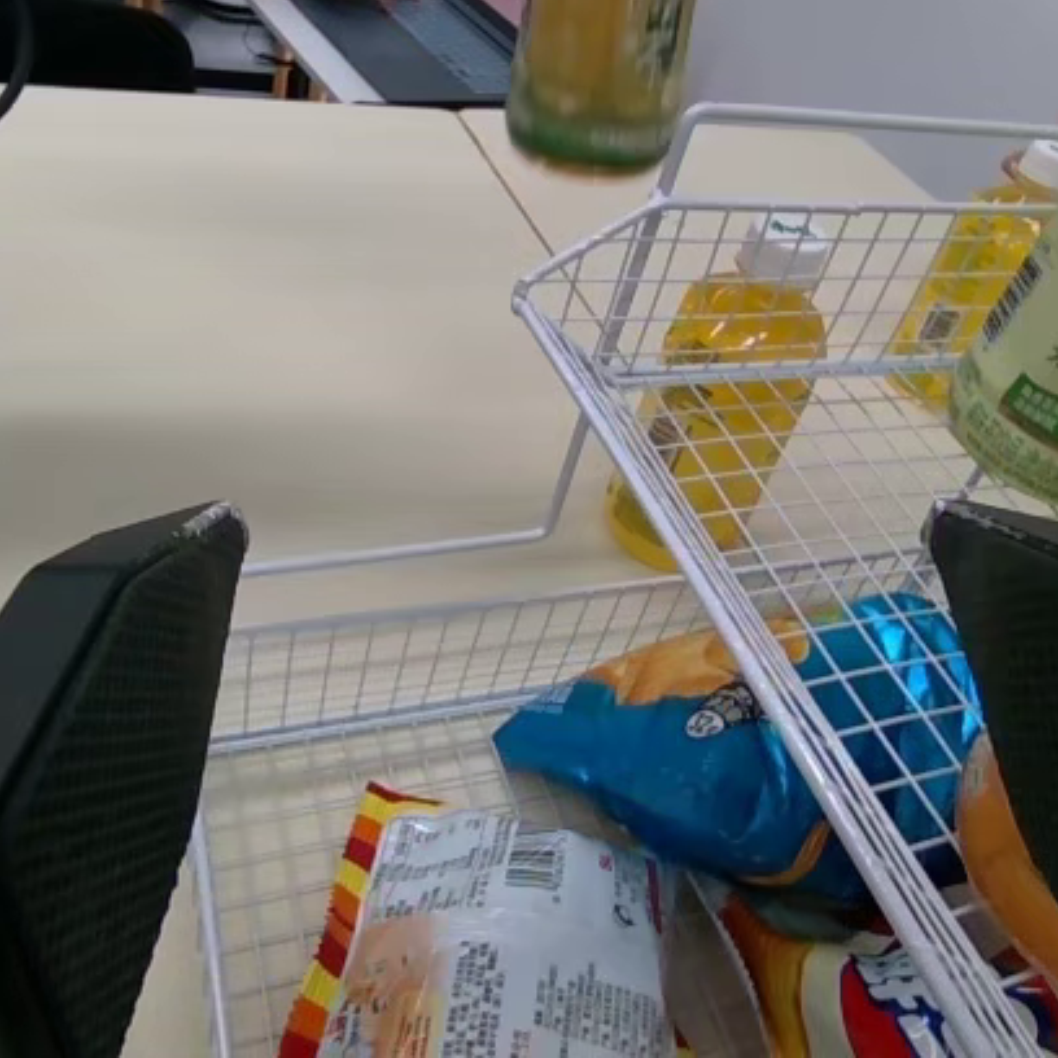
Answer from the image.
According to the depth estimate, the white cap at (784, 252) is 349 millimetres from the camera.
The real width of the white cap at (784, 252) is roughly 31 millimetres.
